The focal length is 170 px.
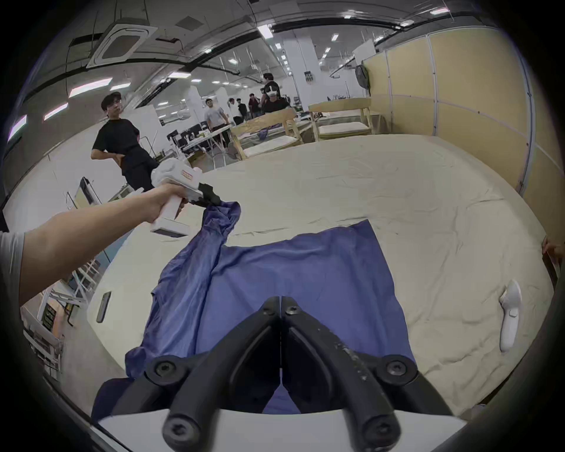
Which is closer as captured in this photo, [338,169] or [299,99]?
[338,169]

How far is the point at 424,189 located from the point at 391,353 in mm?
443

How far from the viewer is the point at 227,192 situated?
67.3 centimetres

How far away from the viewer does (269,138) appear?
1813 mm

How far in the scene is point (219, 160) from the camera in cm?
189.5

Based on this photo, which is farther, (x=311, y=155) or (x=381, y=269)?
(x=311, y=155)

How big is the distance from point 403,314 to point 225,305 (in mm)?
312

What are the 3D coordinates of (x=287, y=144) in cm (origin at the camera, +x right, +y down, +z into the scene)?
(3.6, -66.5, 125.7)

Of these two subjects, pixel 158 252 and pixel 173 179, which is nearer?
pixel 173 179

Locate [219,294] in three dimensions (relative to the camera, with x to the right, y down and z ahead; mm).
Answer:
(-130, 140, 311)

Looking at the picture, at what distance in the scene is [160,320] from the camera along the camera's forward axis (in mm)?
281

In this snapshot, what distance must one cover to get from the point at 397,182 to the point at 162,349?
2.441ft

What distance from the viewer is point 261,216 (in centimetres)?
47.5

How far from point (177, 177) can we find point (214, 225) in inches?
7.17

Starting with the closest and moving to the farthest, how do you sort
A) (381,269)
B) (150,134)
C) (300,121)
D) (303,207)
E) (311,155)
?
(381,269), (303,207), (311,155), (300,121), (150,134)

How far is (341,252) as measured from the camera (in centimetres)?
30.8

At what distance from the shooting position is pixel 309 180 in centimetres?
55.4

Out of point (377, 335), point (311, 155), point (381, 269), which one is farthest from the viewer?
point (311, 155)

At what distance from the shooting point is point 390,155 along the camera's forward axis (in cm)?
56.2

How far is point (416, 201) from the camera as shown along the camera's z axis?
13.53 inches

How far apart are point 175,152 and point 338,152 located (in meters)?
5.687

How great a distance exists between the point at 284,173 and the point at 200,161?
5.005 m

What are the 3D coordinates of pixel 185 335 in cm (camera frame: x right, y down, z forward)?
(-19.3, 21.5, 24.7)
